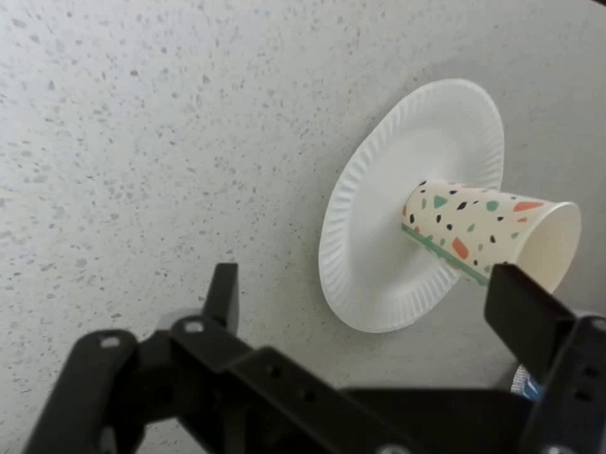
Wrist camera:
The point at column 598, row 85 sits 53.2cm from the camera.
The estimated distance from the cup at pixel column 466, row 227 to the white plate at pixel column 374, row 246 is 8.1cm.
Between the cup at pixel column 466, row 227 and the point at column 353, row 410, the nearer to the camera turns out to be the point at column 353, row 410.
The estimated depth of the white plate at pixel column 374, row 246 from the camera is 40.2cm.
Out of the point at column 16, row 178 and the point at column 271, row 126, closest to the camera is the point at column 16, row 178.
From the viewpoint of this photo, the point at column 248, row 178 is 29.9cm away.
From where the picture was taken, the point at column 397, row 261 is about 43.1cm away.
